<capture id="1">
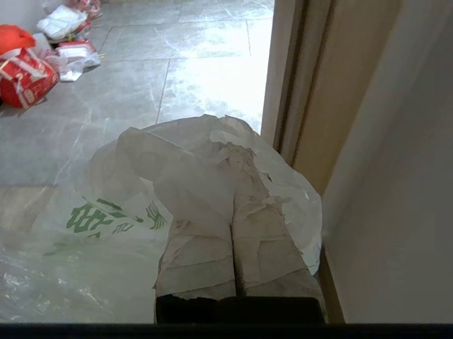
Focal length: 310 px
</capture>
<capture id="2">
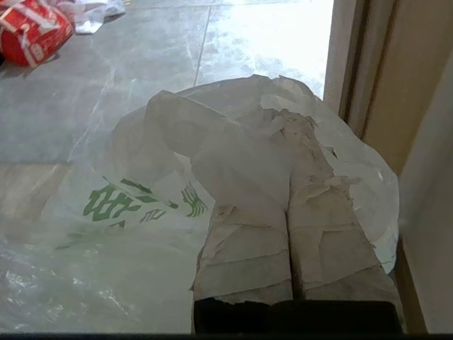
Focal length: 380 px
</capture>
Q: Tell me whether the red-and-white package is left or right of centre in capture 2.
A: left
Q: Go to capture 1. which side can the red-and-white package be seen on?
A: left
